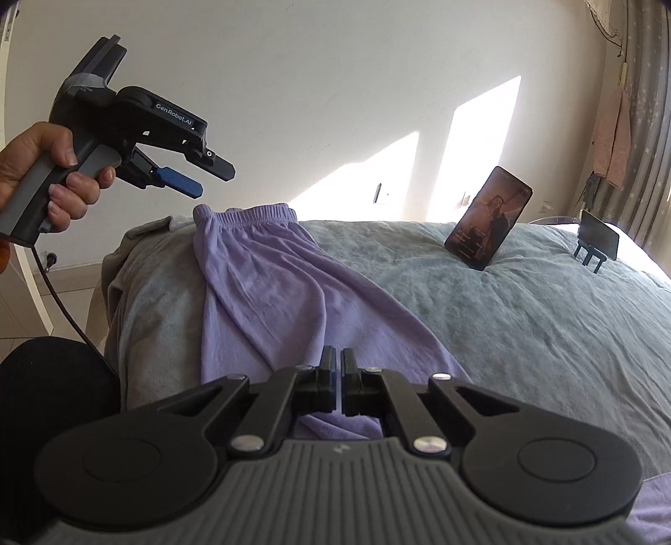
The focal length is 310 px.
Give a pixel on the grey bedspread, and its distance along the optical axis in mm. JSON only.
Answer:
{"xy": [524, 327], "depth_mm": 338}

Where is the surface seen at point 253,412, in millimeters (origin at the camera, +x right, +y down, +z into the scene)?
(-21, 33, 71)

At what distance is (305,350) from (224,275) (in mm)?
107

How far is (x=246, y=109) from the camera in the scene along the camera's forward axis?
0.815 metres

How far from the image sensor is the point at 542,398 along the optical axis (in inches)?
9.62

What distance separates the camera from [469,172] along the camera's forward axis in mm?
1342

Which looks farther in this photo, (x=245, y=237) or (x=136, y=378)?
(x=245, y=237)

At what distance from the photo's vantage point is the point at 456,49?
0.937 metres

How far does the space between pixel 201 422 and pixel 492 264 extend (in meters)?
0.515

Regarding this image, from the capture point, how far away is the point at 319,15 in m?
0.710

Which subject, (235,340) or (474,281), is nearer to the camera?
(235,340)

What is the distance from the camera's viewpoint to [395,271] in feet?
1.207

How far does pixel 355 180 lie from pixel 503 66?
95.8cm

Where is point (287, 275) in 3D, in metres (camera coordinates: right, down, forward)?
(-0.048, -0.003, 0.291)

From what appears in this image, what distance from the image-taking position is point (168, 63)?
628 millimetres

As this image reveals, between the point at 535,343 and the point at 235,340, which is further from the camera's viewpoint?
the point at 535,343

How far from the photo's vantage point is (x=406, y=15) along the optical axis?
79.3 centimetres

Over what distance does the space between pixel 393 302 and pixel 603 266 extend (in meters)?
0.770
